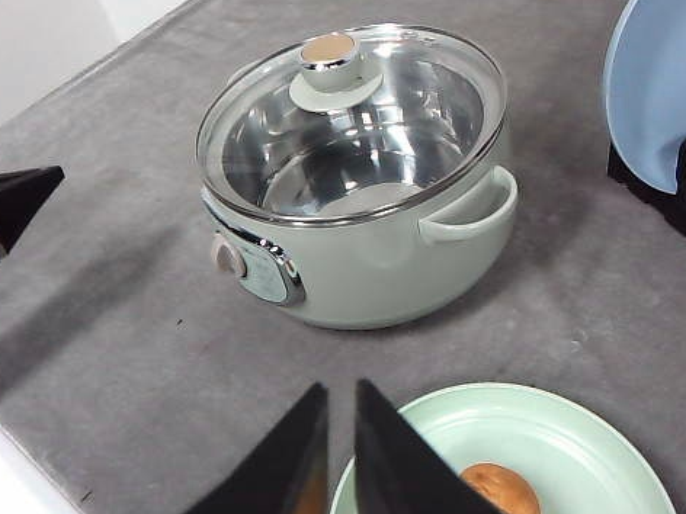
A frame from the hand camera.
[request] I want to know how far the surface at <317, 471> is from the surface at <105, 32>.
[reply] 1780 millimeters.
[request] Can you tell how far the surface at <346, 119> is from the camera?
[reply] 573 millimeters.
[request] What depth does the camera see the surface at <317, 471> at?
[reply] 93 millimeters.
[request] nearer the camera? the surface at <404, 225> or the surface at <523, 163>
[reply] The surface at <404, 225>.
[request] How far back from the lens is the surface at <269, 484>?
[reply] 79 millimeters.
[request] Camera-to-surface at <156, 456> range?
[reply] 492 millimeters.
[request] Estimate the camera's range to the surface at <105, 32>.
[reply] 1659 millimeters.
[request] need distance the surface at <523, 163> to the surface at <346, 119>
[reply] 179 millimeters.
